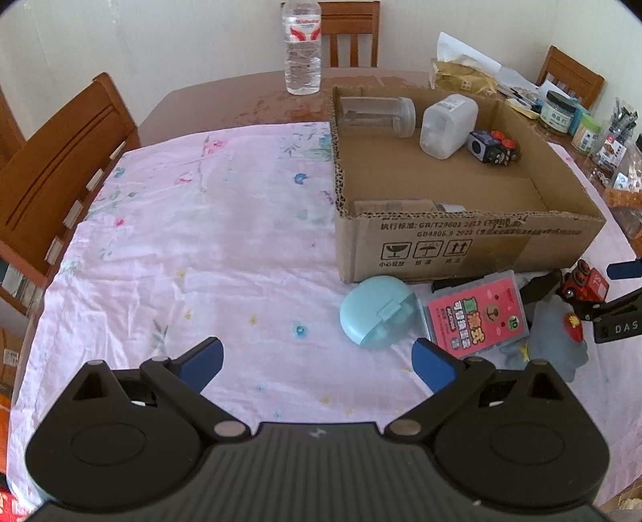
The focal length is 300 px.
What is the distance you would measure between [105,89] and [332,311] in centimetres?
57.9

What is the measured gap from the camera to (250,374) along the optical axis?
19.8 centimetres

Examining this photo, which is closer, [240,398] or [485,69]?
[240,398]

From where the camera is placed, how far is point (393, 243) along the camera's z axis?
194 mm

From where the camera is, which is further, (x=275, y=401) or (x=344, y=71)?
(x=344, y=71)

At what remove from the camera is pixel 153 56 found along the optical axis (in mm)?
904

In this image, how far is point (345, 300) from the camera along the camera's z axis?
0.694 ft

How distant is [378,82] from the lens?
496mm

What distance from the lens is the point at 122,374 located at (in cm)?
8.2

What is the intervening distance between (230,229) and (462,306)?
211 mm

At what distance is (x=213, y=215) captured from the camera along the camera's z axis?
28.5cm

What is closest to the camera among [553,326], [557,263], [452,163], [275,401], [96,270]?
[553,326]

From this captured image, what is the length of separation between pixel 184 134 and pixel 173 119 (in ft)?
0.293

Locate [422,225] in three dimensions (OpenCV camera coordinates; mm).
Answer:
(66, -28, 180)

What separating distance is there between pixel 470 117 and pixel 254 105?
0.346m

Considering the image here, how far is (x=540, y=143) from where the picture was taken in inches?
9.93

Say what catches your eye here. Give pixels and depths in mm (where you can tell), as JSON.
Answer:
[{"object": "pink card box", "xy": [477, 317], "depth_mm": 191}, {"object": "water bottle", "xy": [301, 48]}, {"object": "cardboard box", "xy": [474, 245], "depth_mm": 196}, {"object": "clear jar", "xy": [375, 117]}, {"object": "dark toy block", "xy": [491, 145], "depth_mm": 289}, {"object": "pink floral cloth", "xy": [200, 240], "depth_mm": 266}]

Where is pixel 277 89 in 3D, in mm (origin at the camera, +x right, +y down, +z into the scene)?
(-76, -341, 488)
